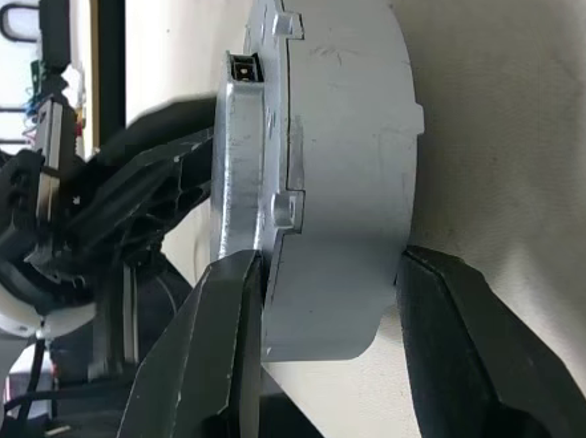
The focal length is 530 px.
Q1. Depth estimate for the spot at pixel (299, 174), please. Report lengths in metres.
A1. approx. 0.089 m

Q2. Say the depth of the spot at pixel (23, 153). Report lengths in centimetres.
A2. approx. 18.2 cm

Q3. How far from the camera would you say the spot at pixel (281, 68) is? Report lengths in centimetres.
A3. approx. 9.2 cm

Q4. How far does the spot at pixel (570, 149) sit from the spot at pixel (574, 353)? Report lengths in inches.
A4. approx. 1.5 in

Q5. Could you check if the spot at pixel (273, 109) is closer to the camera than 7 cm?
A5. no

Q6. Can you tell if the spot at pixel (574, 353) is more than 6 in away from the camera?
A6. no

